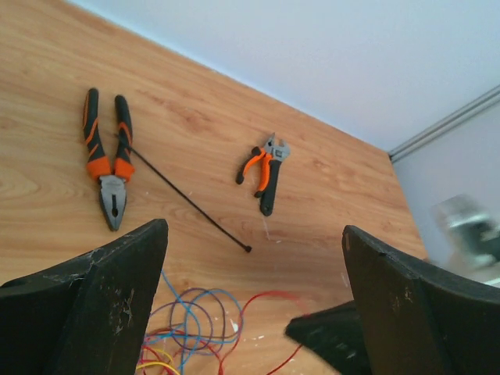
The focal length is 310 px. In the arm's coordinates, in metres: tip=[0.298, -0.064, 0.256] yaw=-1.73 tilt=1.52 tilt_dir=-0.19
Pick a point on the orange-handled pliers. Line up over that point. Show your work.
Orange-handled pliers: pixel (113, 193)
Going straight down, the gripper lands at: (124, 323)
Error right in the picture ≈ -0.054 m
Error up in the picture ≈ 0.133 m
Picture right, in the arm's axes = (cos(yaw), sin(yaw)) = (cos(-1.73), sin(-1.73)) = (-0.159, -0.987)
Picture up, in the arm's axes = (-sin(yaw), cos(yaw)) = (0.987, -0.159)
Move = error right × picture right + error up × picture up = -0.054 × (-0.159, -0.987) + 0.133 × (0.987, -0.159) = (0.140, 0.032) m
Target = tip + move = (0.298, -0.064) + (0.140, 0.032) = (0.438, -0.032) m
Distance to move = √(0.140² + 0.032²) = 0.144 m
Lined up to begin with (within 0.02 m)? 0.144 ≥ 0.02, so no
